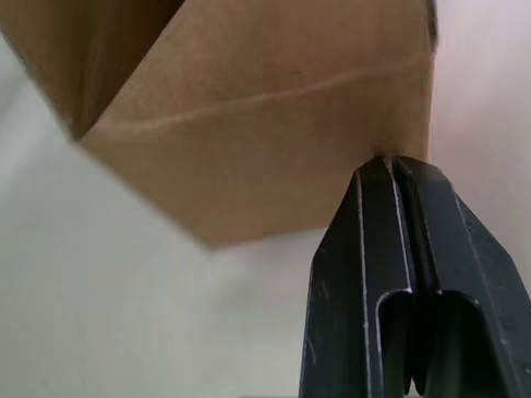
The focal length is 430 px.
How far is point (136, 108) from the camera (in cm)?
8.1
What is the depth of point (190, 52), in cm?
7.9
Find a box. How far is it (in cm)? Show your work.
Location: (231, 47)
Opposite edges: (29, 70), (431, 70)
Apparent span = 431 − 29 = 402 px
Actual span ≈ 7.6 cm
Depth = focal length × actual span ÷ apparent span = 430 × 7.6 ÷ 402 = 8.1 cm
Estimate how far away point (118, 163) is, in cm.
8.8
